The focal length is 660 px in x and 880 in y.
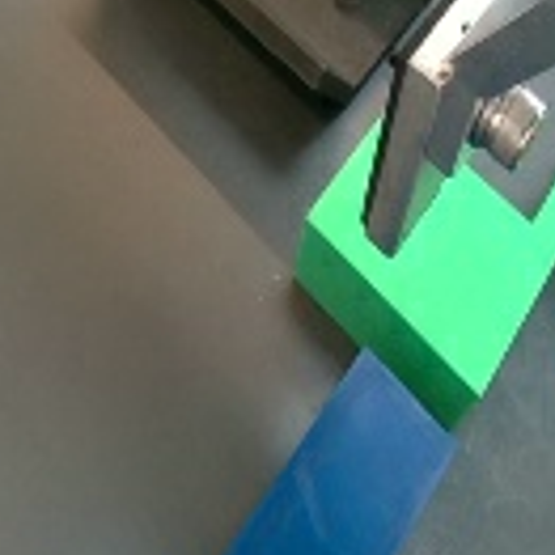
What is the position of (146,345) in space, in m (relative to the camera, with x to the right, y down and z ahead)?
(-0.042, 0.016, 0.208)

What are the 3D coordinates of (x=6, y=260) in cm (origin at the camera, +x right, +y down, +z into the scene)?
(-9.0, -0.4, 21.2)

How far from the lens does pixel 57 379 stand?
0.660ft

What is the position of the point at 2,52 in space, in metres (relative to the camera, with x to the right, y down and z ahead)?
(-0.105, -0.064, 0.239)

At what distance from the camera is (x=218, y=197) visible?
0.23m

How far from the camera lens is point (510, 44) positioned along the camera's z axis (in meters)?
0.10

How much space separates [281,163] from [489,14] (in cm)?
13.3

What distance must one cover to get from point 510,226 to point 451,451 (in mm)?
56

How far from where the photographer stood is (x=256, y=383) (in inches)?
8.21

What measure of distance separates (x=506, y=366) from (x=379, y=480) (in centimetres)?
6.9

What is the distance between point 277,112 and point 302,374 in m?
0.08

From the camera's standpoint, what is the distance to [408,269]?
19.3 cm

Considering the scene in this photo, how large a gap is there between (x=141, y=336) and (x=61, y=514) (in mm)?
46

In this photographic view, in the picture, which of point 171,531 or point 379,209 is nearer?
point 379,209

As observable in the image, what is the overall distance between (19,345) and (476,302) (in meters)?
0.14

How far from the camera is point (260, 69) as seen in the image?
249 millimetres

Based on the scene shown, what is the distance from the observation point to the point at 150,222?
0.730 feet

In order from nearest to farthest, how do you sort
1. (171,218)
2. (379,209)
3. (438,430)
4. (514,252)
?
(379,209) → (438,430) → (514,252) → (171,218)

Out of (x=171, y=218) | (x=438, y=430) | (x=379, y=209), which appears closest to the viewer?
(x=379, y=209)

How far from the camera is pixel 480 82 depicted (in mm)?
108

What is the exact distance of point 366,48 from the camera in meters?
0.25

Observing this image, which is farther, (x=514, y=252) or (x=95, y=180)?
(x=95, y=180)

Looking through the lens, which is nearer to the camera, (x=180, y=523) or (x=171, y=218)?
(x=180, y=523)
